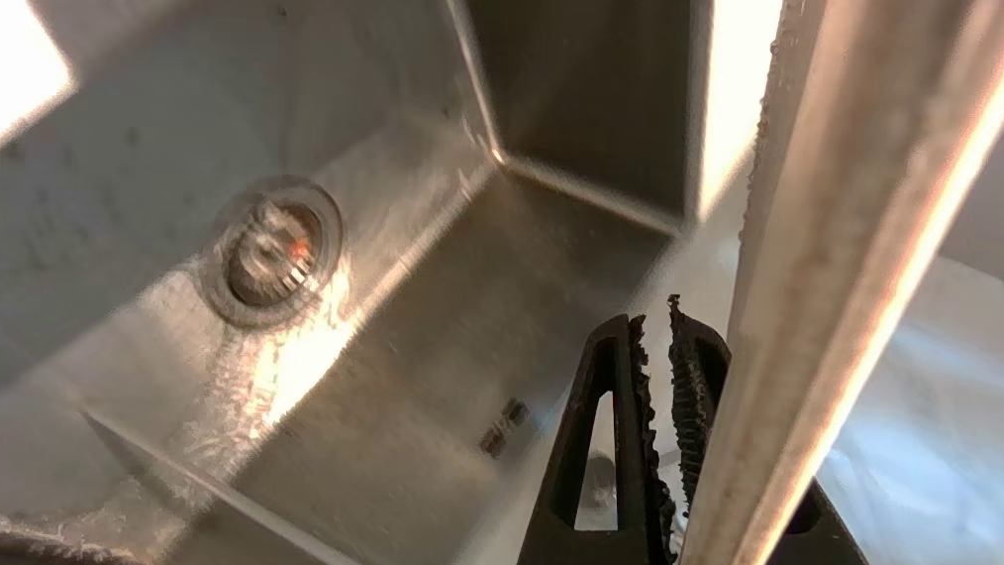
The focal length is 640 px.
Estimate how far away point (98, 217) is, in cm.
34.6
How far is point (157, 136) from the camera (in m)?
0.35
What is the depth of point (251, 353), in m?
0.48
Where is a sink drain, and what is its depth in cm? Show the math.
Position in the image: (271, 261)
Endpoints: (250, 327), (297, 177)
Span in the image = √((297 - 250)² + (327 - 177)²) = 157 px
Physical span ≈ 11.5 cm
Depth = focal length · physical span / span in the image = 640 · 11.5 / 157 = 46.9 cm
